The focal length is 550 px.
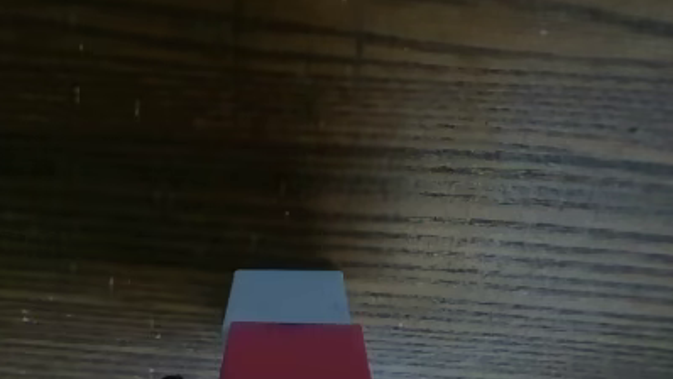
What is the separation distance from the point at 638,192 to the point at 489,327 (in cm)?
4.6

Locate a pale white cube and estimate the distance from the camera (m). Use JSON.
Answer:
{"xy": [288, 298], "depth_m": 0.116}

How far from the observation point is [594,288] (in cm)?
13.8

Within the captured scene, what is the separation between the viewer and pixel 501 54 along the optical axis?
12.0 centimetres

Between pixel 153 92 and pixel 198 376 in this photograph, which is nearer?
pixel 153 92

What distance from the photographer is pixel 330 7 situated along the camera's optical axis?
0.375 feet

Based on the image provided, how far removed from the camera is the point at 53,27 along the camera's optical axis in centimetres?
11.0

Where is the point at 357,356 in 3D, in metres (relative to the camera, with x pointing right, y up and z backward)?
(0.004, -0.029, -0.096)

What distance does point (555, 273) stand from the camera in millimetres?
136

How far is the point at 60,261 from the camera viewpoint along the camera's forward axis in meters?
0.125

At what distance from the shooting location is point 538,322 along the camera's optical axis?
0.140 meters

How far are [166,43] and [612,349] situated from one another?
131mm

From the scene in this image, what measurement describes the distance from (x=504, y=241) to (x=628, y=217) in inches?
1.13

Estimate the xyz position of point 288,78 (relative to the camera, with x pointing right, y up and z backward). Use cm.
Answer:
(-1.1, 2.4, -11.8)

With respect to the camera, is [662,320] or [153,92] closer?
[153,92]

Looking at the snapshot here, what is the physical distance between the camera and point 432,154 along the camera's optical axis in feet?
0.410

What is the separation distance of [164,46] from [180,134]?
0.74 inches
